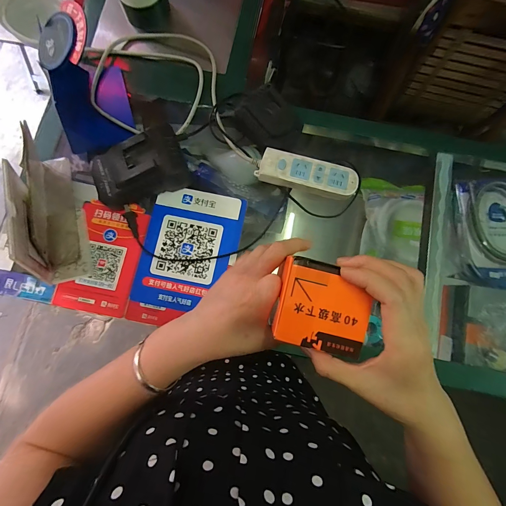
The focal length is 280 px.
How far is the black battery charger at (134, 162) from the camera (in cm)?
46.6
